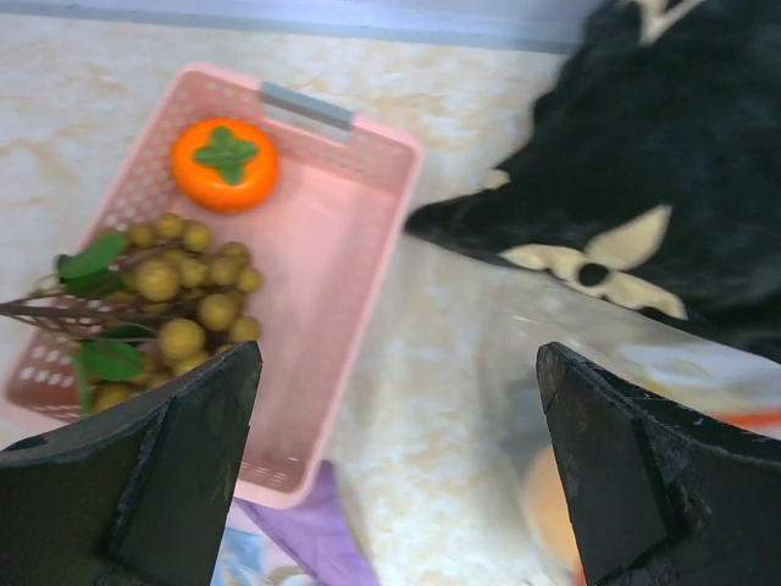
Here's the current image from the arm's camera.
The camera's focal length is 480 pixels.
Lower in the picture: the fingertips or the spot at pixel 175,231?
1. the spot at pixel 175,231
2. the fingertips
2. the fingertips
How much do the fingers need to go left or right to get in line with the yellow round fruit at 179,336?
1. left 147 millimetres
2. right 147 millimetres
1. left 147 millimetres
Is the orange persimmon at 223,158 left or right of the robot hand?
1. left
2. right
1. left
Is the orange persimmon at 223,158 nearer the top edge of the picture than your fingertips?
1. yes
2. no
1. yes
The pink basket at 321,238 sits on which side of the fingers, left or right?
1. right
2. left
2. left
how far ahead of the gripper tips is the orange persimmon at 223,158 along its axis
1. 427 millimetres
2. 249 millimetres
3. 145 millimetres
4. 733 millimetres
2. 249 millimetres
